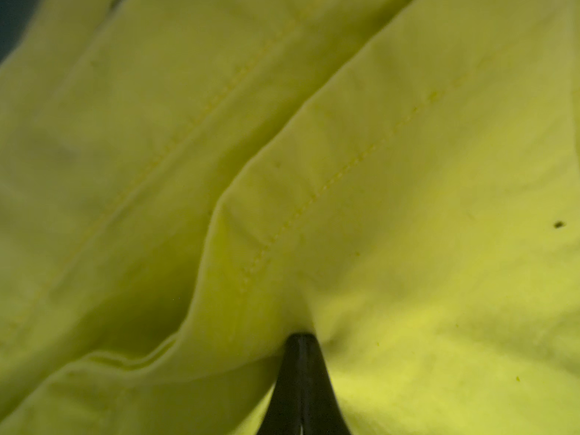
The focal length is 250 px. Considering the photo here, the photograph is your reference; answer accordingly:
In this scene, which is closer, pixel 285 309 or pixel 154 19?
pixel 154 19

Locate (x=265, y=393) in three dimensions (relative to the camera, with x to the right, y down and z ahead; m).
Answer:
(-0.008, 0.058, 0.089)

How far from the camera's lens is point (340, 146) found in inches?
3.08

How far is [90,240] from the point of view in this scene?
7.6 cm

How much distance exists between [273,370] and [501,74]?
0.389 feet

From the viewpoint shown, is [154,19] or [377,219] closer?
[154,19]

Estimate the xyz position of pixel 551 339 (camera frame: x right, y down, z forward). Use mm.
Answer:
(102, 45, 92)

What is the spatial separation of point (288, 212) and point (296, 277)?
2.2 cm

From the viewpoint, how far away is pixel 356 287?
9.0 centimetres

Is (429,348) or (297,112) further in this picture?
(429,348)

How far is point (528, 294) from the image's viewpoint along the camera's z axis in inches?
3.52

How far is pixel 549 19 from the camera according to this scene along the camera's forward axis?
69 millimetres

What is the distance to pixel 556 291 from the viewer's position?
0.088 m

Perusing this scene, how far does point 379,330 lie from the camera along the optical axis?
9.5 cm

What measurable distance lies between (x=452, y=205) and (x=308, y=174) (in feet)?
0.169

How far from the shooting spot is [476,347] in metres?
0.095

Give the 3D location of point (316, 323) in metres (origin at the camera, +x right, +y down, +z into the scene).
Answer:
(0.010, 0.036, 0.092)

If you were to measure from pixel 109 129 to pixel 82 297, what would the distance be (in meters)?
0.049

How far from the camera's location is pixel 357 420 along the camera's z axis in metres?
0.105

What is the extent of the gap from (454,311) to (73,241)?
0.428 feet
